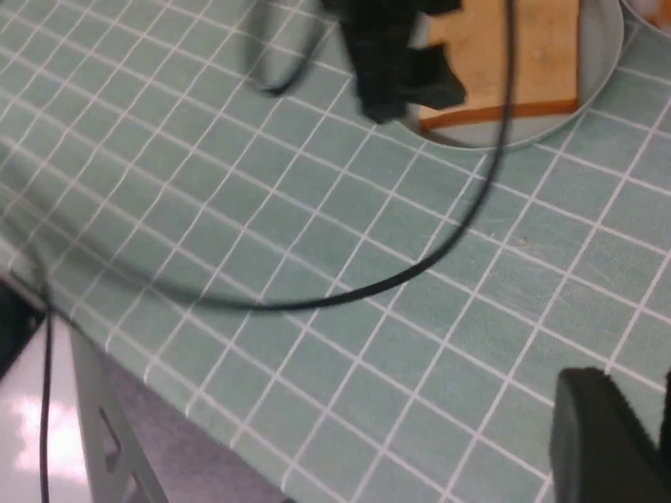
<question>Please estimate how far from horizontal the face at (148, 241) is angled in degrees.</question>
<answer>0 degrees</answer>
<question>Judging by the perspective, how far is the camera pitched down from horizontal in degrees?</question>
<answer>58 degrees</answer>
